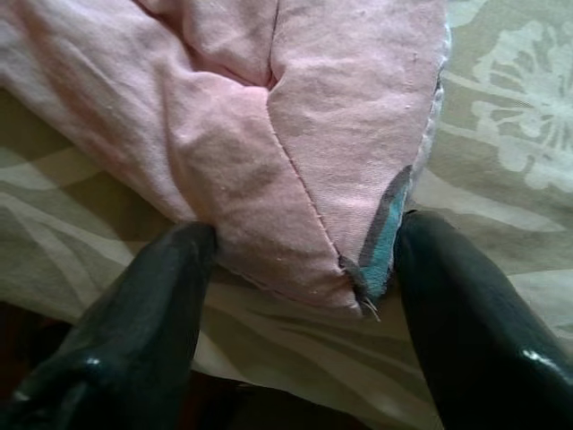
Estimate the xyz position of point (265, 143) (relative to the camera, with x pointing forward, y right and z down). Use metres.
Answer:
(0.091, -0.006, -0.017)

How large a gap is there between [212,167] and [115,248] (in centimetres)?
4.9

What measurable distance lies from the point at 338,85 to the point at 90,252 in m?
0.094

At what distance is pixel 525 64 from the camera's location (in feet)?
0.339

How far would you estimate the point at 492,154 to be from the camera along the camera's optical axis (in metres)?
0.101

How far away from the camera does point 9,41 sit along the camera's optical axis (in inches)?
3.80

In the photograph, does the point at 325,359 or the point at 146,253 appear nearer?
the point at 146,253

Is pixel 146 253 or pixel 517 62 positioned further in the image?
pixel 517 62

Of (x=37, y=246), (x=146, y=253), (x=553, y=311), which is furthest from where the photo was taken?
(x=37, y=246)

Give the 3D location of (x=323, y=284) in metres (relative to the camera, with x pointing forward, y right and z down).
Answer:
(0.089, 0.009, 0.018)

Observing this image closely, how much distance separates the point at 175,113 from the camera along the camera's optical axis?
9.8 centimetres

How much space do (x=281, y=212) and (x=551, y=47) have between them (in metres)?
0.095

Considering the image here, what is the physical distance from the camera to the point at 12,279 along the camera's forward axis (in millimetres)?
119

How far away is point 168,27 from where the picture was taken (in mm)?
103

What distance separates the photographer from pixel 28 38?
9.6 cm

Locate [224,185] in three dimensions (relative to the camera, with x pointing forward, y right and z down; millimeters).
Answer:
(93, -16, -6)

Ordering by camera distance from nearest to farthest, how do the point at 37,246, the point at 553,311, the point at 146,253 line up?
the point at 146,253 → the point at 553,311 → the point at 37,246

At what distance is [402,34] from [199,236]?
0.254ft

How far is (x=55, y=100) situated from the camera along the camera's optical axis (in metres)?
0.101

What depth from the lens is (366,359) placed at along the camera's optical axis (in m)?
0.108

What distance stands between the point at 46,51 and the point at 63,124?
19 mm

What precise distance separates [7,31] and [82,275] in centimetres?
7.4
